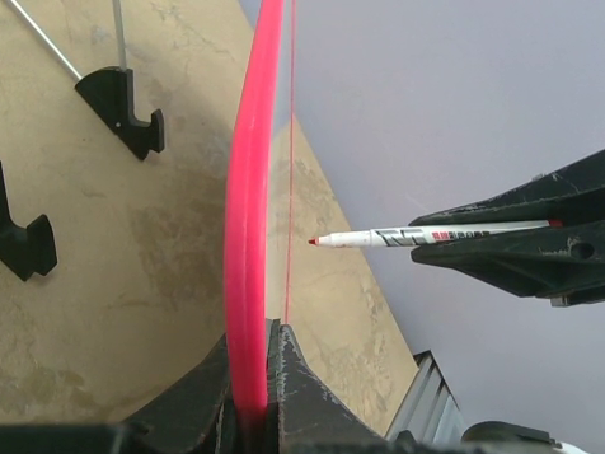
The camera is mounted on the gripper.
How far away from the viewer does the spot at (109, 276) sit? Roughly is fine. Tell me briefly. -> Somewhere near 0.32 metres.
How far away from the viewer does the spot at (519, 113) sit? Roughly is fine. Tell me briefly. -> Roughly 0.62 metres.
the depth at the spot at (324, 103)? Roughly is fine. Answer in a sentence. -> I'd say 0.72 metres.
Is the spot at (399, 215) more in the foreground than the spot at (172, 195)? (yes/no) -> no
the depth at the spot at (378, 97)? Roughly is fine. Tell me briefly. -> Roughly 0.69 metres.
how far away is the spot at (172, 195) from the spot at (519, 113)
Roughly is fine. Answer in a sentence. -> It comes to 0.44 metres.
